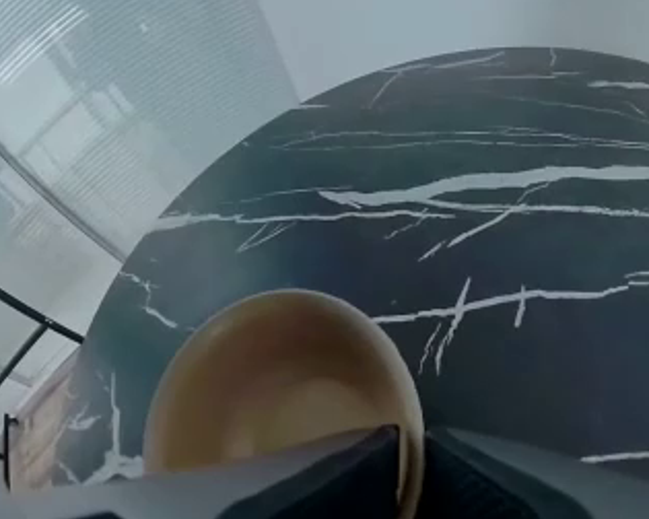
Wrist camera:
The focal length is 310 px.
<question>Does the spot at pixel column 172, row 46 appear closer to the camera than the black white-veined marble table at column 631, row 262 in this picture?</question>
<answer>no</answer>
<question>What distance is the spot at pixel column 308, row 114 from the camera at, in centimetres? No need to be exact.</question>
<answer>34 cm</answer>
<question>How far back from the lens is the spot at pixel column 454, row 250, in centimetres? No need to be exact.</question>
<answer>17 cm</answer>
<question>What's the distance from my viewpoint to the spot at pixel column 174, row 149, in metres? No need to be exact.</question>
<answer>1.30 m</answer>
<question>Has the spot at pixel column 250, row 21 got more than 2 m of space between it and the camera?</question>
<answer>no</answer>
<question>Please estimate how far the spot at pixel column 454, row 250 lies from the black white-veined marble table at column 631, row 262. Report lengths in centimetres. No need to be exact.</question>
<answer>11 cm</answer>
